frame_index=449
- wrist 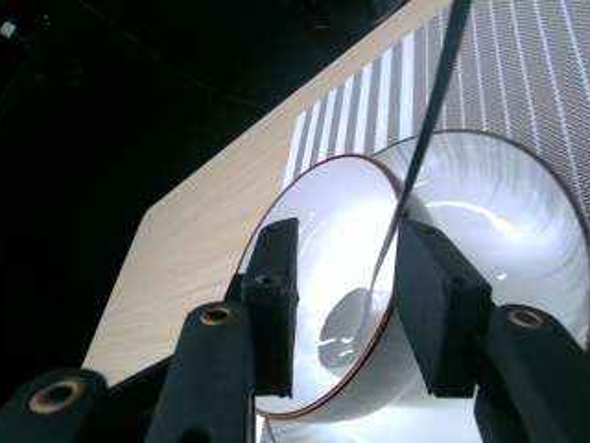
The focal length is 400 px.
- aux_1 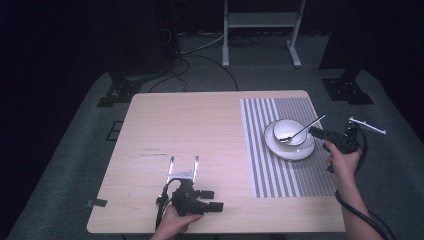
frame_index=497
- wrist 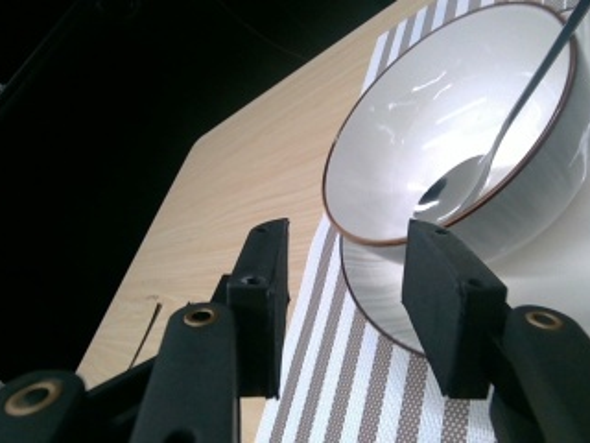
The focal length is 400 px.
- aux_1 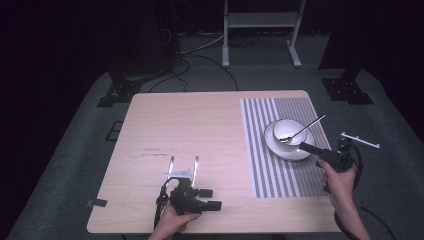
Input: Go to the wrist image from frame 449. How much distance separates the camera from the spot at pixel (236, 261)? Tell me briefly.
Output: The depth is 396 mm.
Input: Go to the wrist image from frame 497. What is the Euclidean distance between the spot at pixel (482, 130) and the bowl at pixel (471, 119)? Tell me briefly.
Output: Around 8 mm, point to point.
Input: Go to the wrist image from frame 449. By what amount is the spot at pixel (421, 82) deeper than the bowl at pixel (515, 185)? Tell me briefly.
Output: That's about 117 mm.
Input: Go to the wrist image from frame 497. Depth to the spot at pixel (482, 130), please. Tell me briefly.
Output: It's about 186 mm away.
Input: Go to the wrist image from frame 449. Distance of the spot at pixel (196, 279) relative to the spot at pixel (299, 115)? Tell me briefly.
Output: That's roughly 215 mm.
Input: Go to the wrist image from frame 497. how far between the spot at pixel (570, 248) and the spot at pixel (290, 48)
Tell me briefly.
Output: Estimated: 1536 mm.
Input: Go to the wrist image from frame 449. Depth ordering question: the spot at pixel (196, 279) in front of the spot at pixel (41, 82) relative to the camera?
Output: Yep
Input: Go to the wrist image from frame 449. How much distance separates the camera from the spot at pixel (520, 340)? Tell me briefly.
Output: It's roughly 60 mm from the lens.
